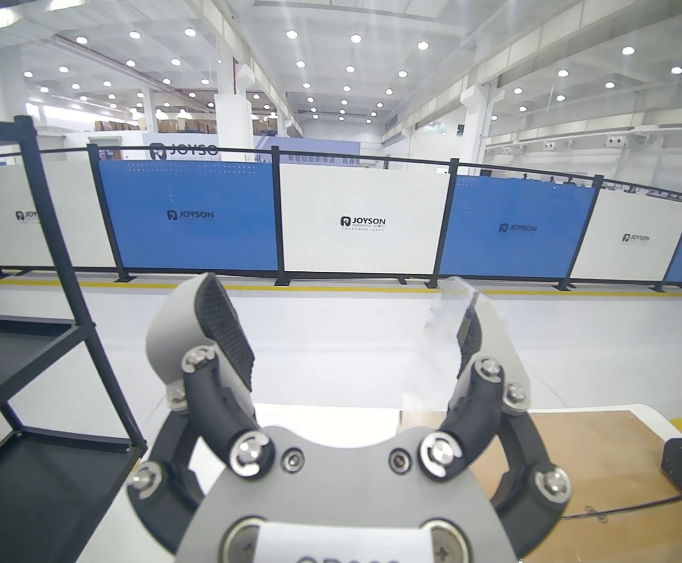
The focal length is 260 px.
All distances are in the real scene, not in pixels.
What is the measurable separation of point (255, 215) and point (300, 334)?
1149mm

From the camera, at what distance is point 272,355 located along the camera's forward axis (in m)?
1.514

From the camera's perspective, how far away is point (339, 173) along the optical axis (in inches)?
83.80

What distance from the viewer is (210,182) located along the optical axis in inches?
81.42

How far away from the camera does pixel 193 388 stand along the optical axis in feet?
0.229

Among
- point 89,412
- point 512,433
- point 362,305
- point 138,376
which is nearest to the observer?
point 512,433

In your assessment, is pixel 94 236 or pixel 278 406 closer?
pixel 278 406

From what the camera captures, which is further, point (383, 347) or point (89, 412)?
point (383, 347)

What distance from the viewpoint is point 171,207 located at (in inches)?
83.52

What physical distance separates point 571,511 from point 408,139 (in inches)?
290.34

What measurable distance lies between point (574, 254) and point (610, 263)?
51.9 cm

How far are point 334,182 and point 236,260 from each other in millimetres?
1147

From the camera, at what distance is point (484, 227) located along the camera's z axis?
2404mm

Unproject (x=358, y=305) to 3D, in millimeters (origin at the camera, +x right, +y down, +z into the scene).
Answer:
(102, 202, 2166)

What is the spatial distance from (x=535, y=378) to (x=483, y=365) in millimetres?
1830

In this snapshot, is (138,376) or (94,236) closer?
(138,376)

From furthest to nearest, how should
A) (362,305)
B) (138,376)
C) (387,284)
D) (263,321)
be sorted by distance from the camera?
(387,284) > (362,305) > (263,321) > (138,376)

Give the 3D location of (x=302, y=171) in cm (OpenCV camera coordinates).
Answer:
(-37.2, -91.1, 210.0)

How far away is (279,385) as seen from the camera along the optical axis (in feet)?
4.320

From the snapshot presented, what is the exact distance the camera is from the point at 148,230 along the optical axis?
7.151 feet

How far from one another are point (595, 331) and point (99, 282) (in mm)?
4299

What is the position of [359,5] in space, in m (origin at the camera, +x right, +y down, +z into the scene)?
(0.193, -4.473, 3.824)

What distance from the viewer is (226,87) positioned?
4191 millimetres
